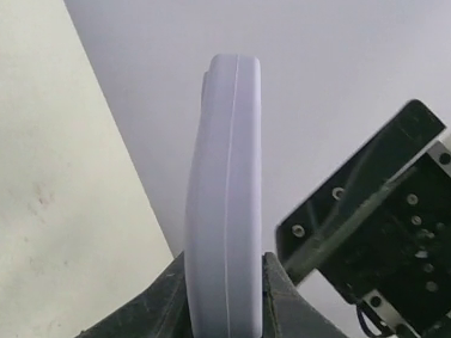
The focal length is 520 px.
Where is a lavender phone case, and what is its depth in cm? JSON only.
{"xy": [224, 173], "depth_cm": 8.9}
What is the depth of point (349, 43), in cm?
74.2
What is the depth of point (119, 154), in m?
0.73
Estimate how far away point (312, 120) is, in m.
0.78
